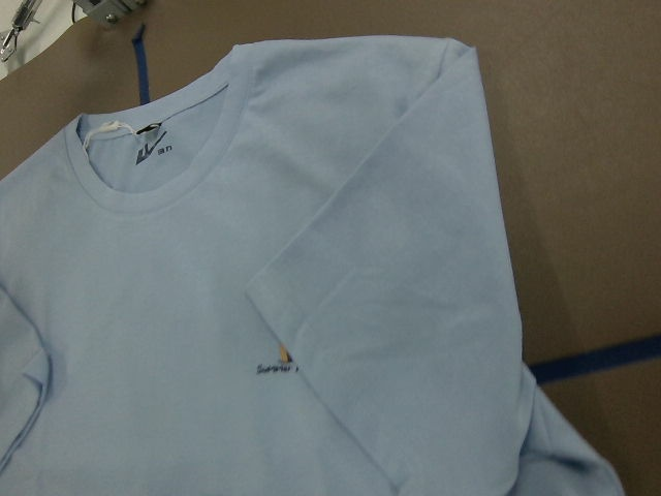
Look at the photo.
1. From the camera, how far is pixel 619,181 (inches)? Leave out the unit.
9.4
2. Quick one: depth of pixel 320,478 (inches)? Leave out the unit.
10.3
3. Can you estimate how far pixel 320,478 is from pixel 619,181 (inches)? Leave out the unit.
8.7
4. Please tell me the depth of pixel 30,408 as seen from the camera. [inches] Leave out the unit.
14.2
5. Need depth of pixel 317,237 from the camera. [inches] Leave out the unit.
11.7
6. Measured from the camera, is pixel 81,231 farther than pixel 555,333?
yes
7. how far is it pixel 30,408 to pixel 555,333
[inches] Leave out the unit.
14.6
